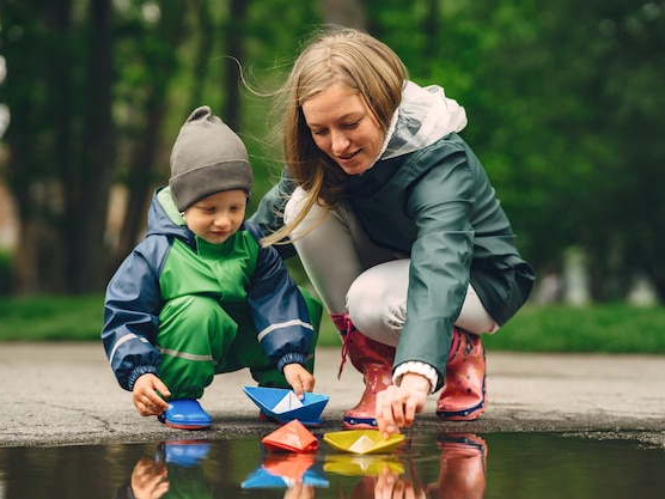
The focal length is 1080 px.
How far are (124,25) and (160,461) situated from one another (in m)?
12.9

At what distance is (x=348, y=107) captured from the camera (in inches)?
118

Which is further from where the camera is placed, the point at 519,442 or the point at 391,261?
the point at 391,261

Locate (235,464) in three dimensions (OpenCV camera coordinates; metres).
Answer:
(-0.23, 0.51, 2.54)

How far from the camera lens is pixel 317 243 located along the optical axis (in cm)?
353

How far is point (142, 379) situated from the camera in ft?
9.88

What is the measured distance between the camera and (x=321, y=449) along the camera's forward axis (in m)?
2.79

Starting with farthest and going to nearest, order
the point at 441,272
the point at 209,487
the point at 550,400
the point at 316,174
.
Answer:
the point at 550,400
the point at 316,174
the point at 441,272
the point at 209,487

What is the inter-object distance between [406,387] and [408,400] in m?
0.10

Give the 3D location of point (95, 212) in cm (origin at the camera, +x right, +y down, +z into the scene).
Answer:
(-303, -47, 1385)

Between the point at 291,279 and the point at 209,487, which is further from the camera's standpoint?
the point at 291,279

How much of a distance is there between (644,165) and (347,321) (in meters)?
19.6

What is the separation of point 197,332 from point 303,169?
0.59 meters

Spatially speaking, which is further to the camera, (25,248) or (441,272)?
(25,248)

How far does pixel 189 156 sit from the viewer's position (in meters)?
3.27

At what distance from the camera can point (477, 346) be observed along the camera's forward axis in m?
3.52

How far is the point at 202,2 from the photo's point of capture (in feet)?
64.6

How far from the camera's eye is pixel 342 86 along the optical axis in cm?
301

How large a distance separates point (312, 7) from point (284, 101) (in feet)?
57.1

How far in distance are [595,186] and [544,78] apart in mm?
3396

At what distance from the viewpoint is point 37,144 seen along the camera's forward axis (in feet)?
54.2

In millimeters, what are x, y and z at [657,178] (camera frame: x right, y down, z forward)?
(6678, -1451, 22176)

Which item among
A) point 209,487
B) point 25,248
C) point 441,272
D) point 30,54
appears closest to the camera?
point 209,487
